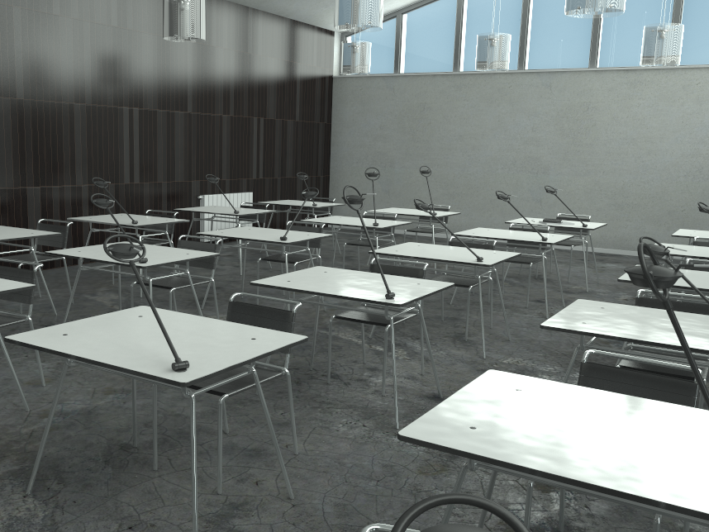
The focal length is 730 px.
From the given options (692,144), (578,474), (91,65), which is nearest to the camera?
(578,474)

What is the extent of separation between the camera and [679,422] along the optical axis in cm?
208

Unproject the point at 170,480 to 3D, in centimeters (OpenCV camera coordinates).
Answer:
(-76, 89, 305)

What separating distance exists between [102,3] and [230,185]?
3.03 meters

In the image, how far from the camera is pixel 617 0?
442 cm

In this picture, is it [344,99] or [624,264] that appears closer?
[624,264]

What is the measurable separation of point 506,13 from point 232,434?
9143 mm

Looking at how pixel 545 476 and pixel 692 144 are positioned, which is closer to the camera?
pixel 545 476

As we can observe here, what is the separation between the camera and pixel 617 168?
33.3ft

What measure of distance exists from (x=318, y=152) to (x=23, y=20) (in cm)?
564

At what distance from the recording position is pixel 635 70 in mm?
9899

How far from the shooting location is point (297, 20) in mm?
11107

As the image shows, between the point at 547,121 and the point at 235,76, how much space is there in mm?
4473

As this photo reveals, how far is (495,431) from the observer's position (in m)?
1.96

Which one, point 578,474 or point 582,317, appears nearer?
point 578,474

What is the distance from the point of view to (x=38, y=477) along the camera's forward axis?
302 cm

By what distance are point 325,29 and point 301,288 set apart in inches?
353

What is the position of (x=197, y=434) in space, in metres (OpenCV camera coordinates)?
(-0.76, 0.81, 3.52)

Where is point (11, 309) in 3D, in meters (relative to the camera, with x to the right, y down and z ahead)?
(-2.78, 0.35, 5.87)

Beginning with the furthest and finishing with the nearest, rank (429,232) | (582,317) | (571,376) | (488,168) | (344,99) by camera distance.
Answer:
(344,99)
(488,168)
(429,232)
(571,376)
(582,317)

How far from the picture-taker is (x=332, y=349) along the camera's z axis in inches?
198

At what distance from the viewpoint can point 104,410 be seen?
377 cm

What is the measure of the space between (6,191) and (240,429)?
15.8 ft
